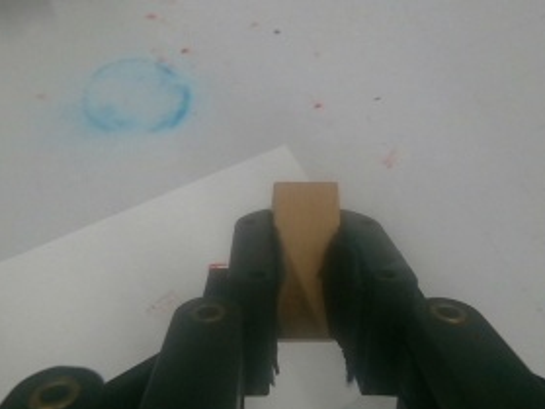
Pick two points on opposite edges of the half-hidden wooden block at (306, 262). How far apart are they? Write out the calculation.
True size ≈ 4.1 cm
Edges: (306, 182), (306, 339)
Size in pixels = 339 - 182 = 157 px
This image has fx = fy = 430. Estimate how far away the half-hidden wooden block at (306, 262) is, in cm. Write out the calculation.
Distance = focal length · true size / size in pixels = 430 · 4.1 / 157 = 11.2 cm
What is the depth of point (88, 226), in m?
0.169
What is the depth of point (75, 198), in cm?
17.3
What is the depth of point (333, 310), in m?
0.096
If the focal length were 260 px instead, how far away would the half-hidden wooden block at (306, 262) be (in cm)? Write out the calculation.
Distance = focal length · true size / size in pixels = 260 · 4.1 / 157 = 6.8 cm
